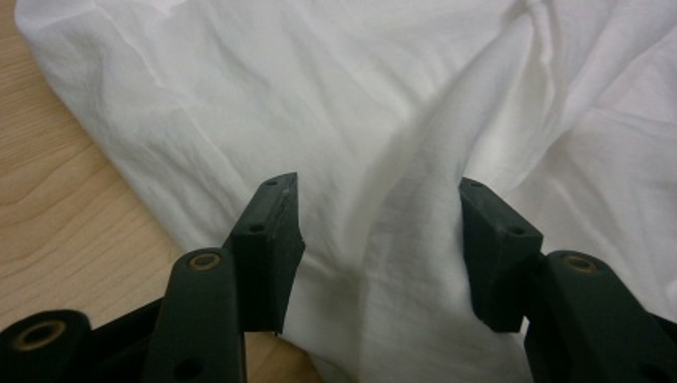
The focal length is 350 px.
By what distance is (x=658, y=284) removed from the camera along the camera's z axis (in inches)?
4.38

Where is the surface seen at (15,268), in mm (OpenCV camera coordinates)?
(-113, 27, 120)

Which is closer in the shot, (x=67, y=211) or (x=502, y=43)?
(x=67, y=211)

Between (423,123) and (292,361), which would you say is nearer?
(292,361)

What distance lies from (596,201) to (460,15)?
122 millimetres

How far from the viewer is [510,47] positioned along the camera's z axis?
167mm

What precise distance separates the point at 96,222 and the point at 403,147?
0.120m

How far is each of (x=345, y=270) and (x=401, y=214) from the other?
0.084ft

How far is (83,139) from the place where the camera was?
147 millimetres

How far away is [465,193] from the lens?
0.301ft

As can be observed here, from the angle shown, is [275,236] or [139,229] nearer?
[275,236]

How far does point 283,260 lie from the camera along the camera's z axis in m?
0.082

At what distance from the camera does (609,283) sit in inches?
2.49

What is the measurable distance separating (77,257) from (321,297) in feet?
0.299

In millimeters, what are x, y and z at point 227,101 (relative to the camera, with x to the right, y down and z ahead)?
(-46, -38, 145)

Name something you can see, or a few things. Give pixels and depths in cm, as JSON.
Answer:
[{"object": "white cloth", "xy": [360, 96], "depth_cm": 15.4}]

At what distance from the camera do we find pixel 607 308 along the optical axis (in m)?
0.057

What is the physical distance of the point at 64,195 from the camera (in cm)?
13.5
